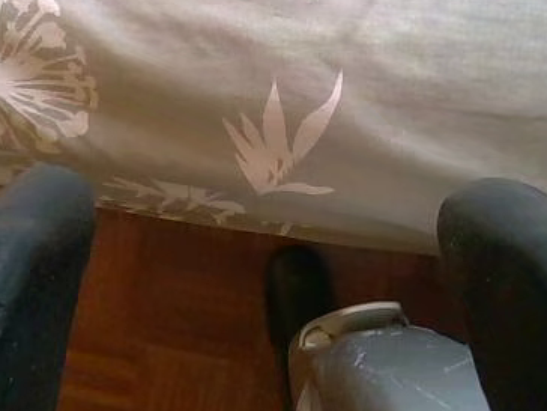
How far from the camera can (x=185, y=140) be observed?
266mm

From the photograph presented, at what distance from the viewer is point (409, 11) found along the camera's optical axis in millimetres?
246

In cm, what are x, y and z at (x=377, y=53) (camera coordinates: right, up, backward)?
(4.1, 6.1, -24.6)

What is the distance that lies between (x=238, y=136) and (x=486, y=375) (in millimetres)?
183

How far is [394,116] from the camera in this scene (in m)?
0.252

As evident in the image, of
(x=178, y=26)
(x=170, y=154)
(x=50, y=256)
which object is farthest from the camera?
(x=170, y=154)

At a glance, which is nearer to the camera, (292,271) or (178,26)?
(178,26)

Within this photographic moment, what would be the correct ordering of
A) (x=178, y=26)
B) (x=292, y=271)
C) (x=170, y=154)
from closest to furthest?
(x=178, y=26) < (x=170, y=154) < (x=292, y=271)

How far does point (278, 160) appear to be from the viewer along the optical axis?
0.876 feet

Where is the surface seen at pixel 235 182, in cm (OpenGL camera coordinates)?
(-1.9, 1.0, -28.0)

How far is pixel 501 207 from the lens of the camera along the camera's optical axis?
92 mm

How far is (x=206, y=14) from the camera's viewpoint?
24.2 cm

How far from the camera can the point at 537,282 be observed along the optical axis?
0.254 feet

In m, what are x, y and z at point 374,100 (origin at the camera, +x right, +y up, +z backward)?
(0.041, 0.043, -0.250)

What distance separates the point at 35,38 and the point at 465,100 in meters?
0.181

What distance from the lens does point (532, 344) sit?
0.079 m

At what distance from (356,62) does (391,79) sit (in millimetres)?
16

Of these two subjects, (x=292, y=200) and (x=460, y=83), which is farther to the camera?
(x=292, y=200)

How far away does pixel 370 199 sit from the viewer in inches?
10.84

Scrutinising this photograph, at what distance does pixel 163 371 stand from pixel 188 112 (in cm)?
50.1

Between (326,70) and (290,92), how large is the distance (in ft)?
0.056

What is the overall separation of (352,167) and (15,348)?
21.3 cm

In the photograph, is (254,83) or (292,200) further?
(292,200)
